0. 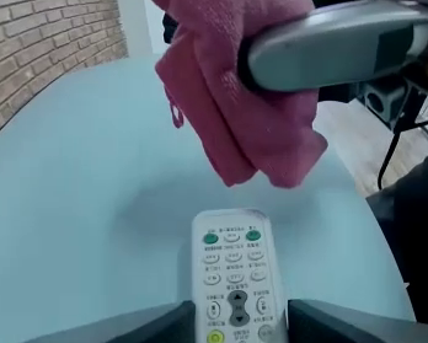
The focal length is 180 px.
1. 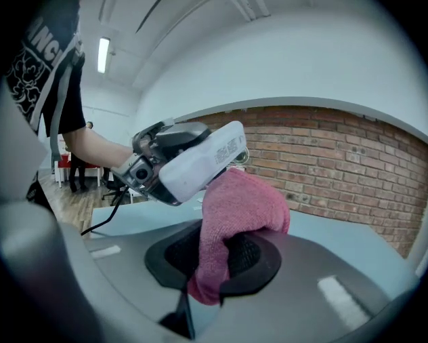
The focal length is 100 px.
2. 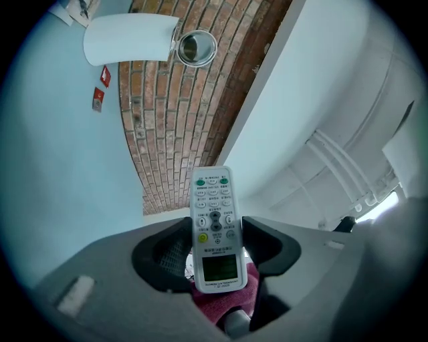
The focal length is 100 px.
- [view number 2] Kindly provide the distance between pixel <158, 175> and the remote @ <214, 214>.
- 872 mm.
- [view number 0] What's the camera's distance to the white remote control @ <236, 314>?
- 72 mm.
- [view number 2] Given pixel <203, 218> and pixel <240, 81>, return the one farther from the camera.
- Pixel <240, 81>.
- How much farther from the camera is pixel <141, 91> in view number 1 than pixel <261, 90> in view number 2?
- 2469 mm.
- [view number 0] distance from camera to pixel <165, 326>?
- 53 mm.
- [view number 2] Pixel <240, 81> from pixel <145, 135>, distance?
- 643 mm.
